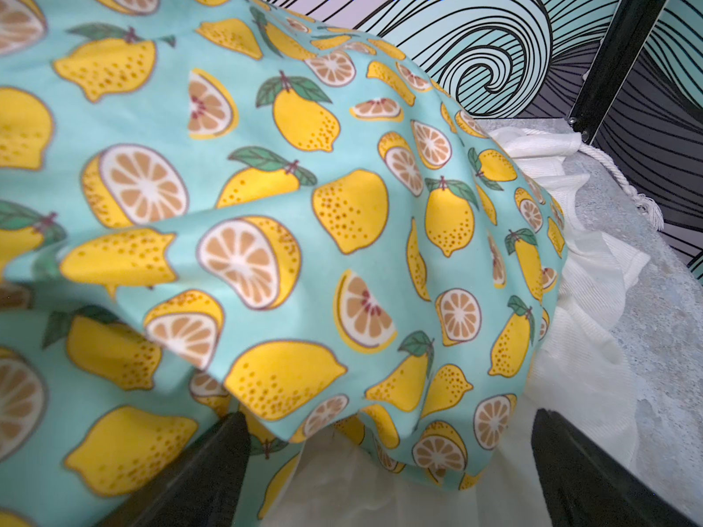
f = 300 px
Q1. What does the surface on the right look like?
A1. It is a mottled grey surface, a bit like stone or concrete.

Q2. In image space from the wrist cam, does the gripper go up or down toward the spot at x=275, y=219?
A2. Up

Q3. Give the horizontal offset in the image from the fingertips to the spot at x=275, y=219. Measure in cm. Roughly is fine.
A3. Left 3 centimetres

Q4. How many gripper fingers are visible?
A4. Two dark gripper fingers are visible at the bottom.

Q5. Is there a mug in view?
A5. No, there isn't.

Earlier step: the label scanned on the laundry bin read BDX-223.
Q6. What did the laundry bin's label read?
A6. BDX-223

